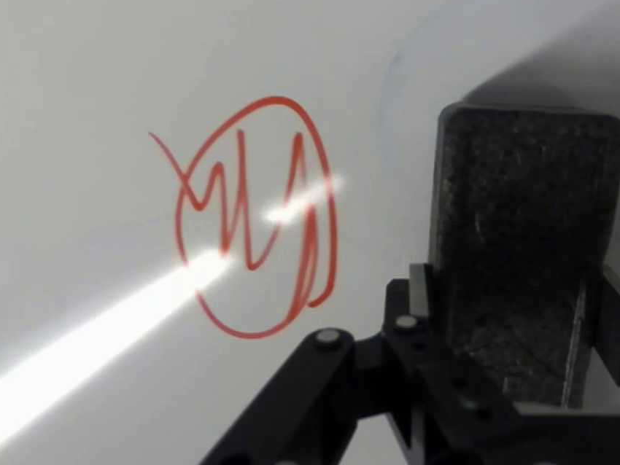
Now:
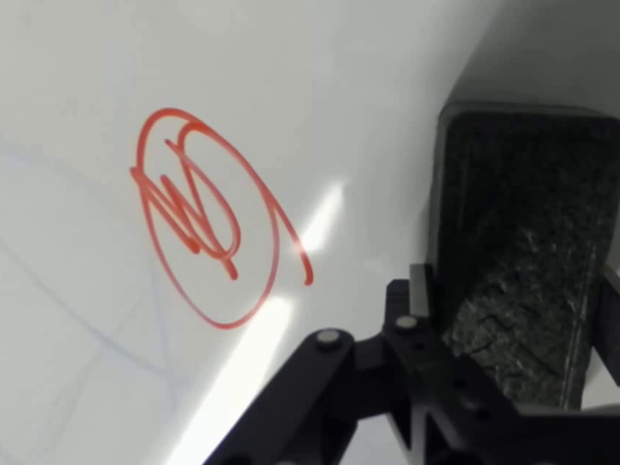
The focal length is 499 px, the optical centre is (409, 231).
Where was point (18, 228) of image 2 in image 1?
out of view
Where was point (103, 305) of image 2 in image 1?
out of view
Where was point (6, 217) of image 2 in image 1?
out of view
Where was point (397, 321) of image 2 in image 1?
on the gripper
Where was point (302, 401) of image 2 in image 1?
on the gripper
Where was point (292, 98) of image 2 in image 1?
out of view
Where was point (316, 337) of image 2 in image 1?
on the gripper
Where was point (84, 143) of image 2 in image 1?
out of view
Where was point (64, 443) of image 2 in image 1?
out of view
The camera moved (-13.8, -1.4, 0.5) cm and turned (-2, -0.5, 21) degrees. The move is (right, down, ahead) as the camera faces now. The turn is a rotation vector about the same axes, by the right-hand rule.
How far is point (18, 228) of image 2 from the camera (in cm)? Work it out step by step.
Same point in image 1: out of view, so can't triangulate
Depth ≈ 17.2 cm
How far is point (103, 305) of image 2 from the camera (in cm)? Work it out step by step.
Same point in image 1: out of view, so can't triangulate
Depth ≈ 18.1 cm
